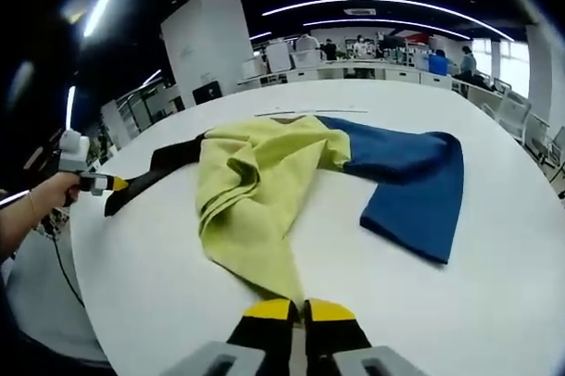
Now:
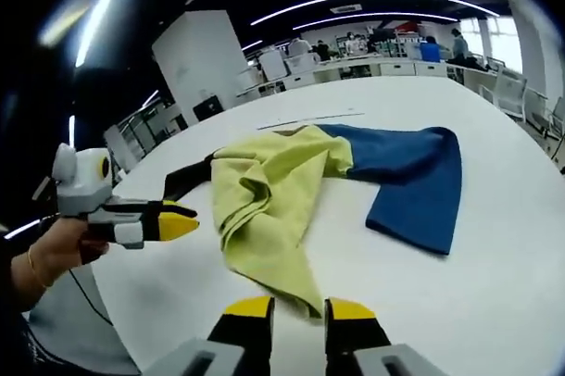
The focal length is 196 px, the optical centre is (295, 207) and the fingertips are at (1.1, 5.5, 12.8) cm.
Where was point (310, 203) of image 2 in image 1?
[301, 193]
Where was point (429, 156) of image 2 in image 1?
[431, 160]
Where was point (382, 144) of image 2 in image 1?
[383, 142]
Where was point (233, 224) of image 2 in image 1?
[215, 207]
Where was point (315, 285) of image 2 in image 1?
[298, 282]
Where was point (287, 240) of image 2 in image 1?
[272, 230]
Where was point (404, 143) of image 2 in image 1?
[406, 143]
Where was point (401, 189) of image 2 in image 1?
[400, 189]
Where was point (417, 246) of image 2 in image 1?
[413, 251]
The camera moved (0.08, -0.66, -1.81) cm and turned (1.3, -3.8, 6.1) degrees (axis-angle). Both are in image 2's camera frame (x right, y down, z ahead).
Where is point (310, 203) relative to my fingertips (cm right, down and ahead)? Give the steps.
Match in image 1: (301, 193)
Lens distortion: small
Without the rotation = (301, 193) rotated by (-1.3, 3.8, -6.1) degrees = (313, 196)
Disparity in y = 196 - 203 = -7 px, too small to triangulate
Depth by eye ~ 21.1 cm
Right of the camera = (x - centre x) * depth / focal length = (310 - 295) * 21.1 / 196 = 1.6 cm
Down from the camera = (y - centre y) * depth / focal length = (203 - 207) * 21.1 / 196 = -0.4 cm
From the fingertips = (right, down, depth) - fingertips = (1.6, -0.4, 21.1) - (1.1, 5.5, 12.8) = (0.5, -5.9, 8.3) cm
If I closed now, would that point be between the fingertips? no
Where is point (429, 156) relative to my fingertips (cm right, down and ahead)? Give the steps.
Match in image 1: (431, 160)
Lens distortion: significant, but it mostly cancels in the depth
Without the rotation = (431, 160) rotated by (-1.3, 3.8, -6.1) degrees = (444, 147)
Disparity in x = 444 - 429 = 15 px
Pixels from centre = 444 - 295 = 149 px
Depth = (focal length * move right - pixels from centre * move ahead) / disparity = (196 * 0.08 - 149 * (-1.81)) / 15 = (15.68 - (-269.69)) / 15 = 285.37 / 15 = 19.0 cm
Right of the camera ~ 16.2 cm
Down from the camera ~ -6.1 cm
From the fingertips = (right, down, depth) - fingertips = (16.2, -6.1, 19.0) - (1.1, 5.5, 12.8) = (15.1, -11.6, 6.2) cm
If I closed now, would that point be between the fingertips? no
